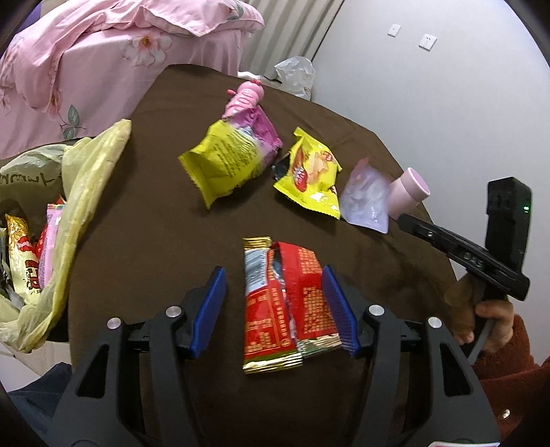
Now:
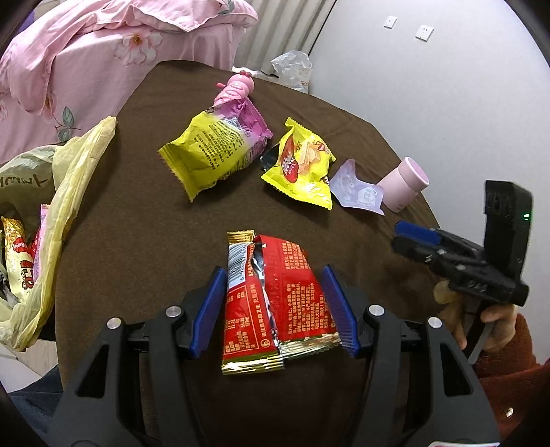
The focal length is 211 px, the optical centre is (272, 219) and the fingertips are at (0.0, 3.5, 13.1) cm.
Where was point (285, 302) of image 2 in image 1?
[302, 304]
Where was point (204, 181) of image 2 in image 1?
[220, 189]
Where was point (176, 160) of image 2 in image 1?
[195, 168]
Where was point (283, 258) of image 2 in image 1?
[300, 263]
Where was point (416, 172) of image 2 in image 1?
[418, 182]
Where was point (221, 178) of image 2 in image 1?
[236, 187]
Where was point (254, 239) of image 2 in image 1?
[271, 246]
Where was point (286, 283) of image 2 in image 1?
[303, 286]
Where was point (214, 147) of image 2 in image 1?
[232, 156]
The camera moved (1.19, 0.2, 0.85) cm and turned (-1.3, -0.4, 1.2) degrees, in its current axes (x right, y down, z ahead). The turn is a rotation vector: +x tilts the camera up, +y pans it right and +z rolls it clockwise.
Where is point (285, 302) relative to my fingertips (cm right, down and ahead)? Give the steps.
In image 1: (302, 304)
Lens distortion: small
Corrected for the turn = (302, 304) rotated by (1.3, 0.4, -1.2) degrees = (305, 298)
Shift in x = 305 − 285 = 20 px
Pixels from centre = 305 − 272 = 33 px
Depth = (focal length × move right − pixels from centre × move ahead) ÷ shift = (211 × 1.19 − 33 × 0.85) ÷ 20 = (251.09 − 28.05) ÷ 20 = 223.04 ÷ 20 = 11.2 cm
Right of the camera ≈ 0.8 cm
Down from the camera ≈ 4.7 cm
Offset = (right, down, depth) − fingertips = (0.8, 4.7, 11.2) − (0.0, 3.5, 13.1) = (0.8, 1.2, -1.9) cm
Would the fingertips close on that exact spot? yes
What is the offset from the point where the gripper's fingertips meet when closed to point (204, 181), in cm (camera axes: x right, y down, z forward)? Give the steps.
In image 1: (220, 189)
Lens distortion: too large to triangulate
Depth by eye ≈ 14.2 cm
Right of the camera ≈ -4.8 cm
Down from the camera ≈ -2.7 cm
Offset = (right, down, depth) − fingertips = (-4.8, -2.7, 14.2) − (0.0, 3.5, 13.1) = (-4.8, -6.2, 1.1) cm
Would the fingertips close on that exact spot? no
